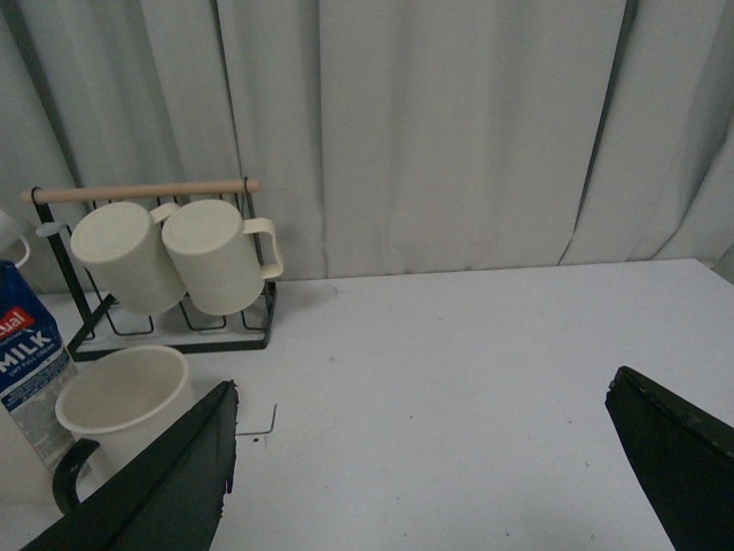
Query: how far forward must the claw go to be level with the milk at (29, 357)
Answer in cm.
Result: 16.7
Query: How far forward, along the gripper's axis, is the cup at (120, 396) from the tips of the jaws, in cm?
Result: 21.0
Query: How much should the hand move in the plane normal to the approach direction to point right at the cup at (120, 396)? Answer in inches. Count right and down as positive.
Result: (-8.6, 8.3)
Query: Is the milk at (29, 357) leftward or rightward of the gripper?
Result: left
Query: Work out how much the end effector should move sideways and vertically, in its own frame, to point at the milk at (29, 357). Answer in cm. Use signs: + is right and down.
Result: (-24.2, 13.2)
